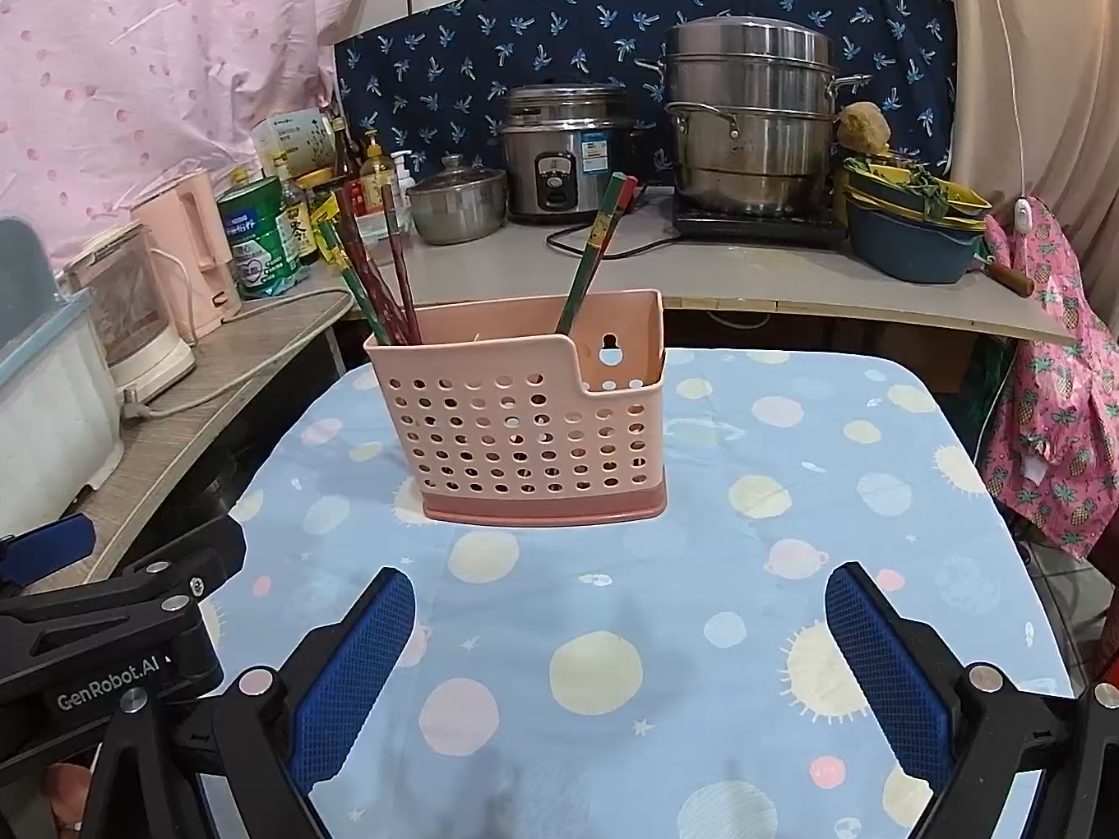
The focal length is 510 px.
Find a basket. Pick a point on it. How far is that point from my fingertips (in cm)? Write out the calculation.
Where the fingertips would meet: at (625, 572), depth ≈ 12.9 cm
Basket: at (524, 426), depth ≈ 31.4 cm
Ahead = object depth - fingertip depth = 31.4 - 12.9 = 18.5 cm
Right of the fingertips ≈ -6.1 cm
Down from the fingertips ≈ -4.0 cm
Distance = √(ahead² + right² + down²) = √(18.5² + (-6.1)² + (-4.0)²) = 19.9 cm
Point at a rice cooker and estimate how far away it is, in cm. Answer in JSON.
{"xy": [565, 136], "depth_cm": 75.8}
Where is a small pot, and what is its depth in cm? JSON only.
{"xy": [460, 203], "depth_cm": 79.3}
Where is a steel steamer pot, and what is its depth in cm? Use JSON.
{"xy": [751, 85], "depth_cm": 59.7}
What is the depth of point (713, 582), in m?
0.31
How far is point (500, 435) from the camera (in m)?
0.32
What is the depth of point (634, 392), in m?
0.30
